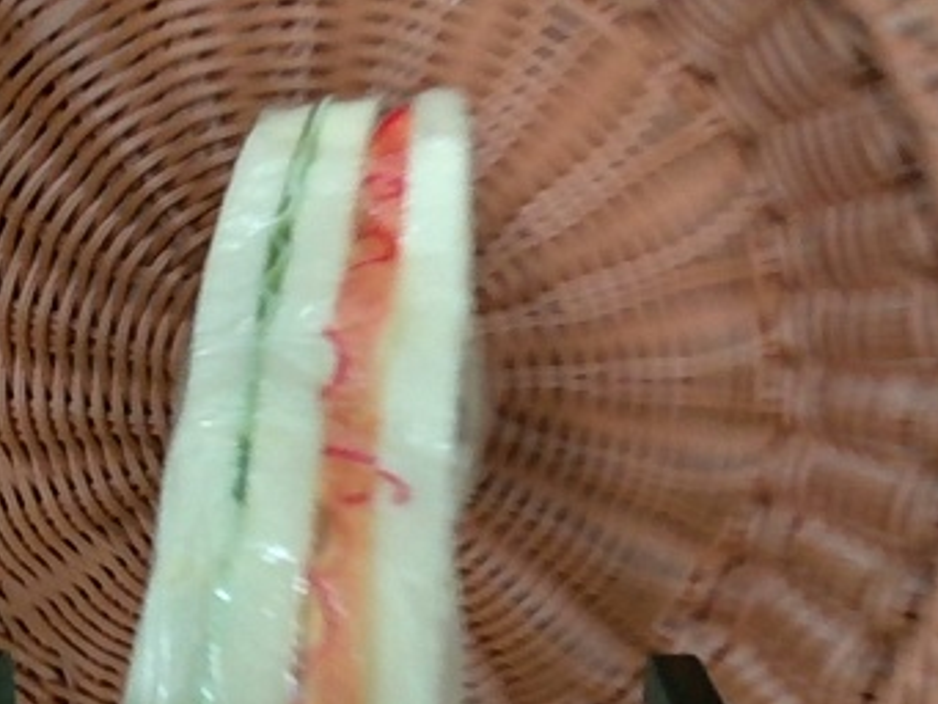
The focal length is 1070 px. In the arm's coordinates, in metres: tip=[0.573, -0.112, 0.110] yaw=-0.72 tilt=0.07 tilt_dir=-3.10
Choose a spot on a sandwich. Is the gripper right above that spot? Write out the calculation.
Sandwich: at (312, 537)
Going straight down, the gripper lands at: (341, 657)
Gap right in the image ≈ -0.006 m
Gap up in the image ≈ 0.015 m
Image right, in the arm's axes = (cos(yaw), sin(yaw)) = (cos(-0.72), sin(-0.72)) = (0.752, -0.659)
Image up, in the arm's axes = (-sin(yaw), cos(yaw)) = (0.659, 0.752)
Move = gap right · image right + gap up · image up = -0.006 · (0.752, -0.659) + 0.015 · (0.659, 0.752) = (0.005, 0.015) m
New position = tip + move = (0.573, -0.112) + (0.005, 0.015) = (0.578, -0.097) m
Distance to move = √(0.005² + 0.015²) = 0.016 m
Lined up (within 0.02 m)? 0.016 < 0.02, so yes
